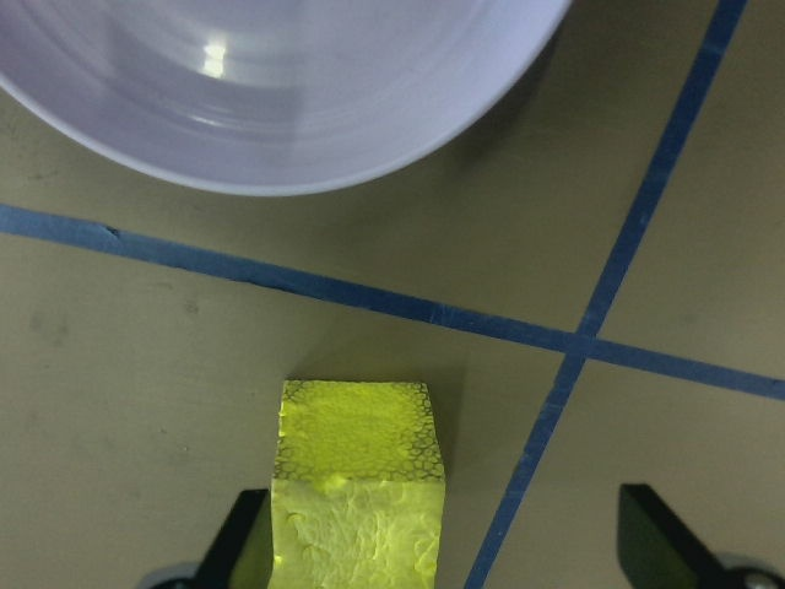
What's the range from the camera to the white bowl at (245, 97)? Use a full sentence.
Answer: As far as I can tell, the white bowl at (245, 97) is 18.6 cm from the camera.
